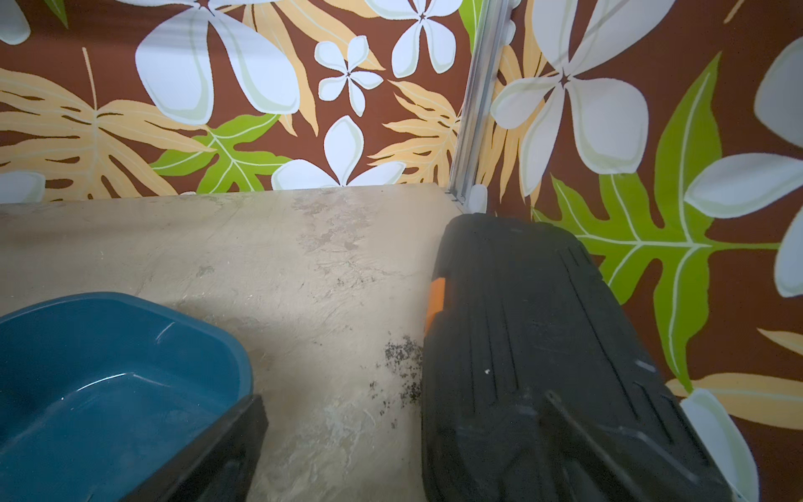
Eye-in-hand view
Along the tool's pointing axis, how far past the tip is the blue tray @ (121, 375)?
3.1 in
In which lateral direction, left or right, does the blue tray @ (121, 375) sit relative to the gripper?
left
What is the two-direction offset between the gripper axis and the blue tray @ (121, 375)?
left: 7.9 in / down: 3.0 in
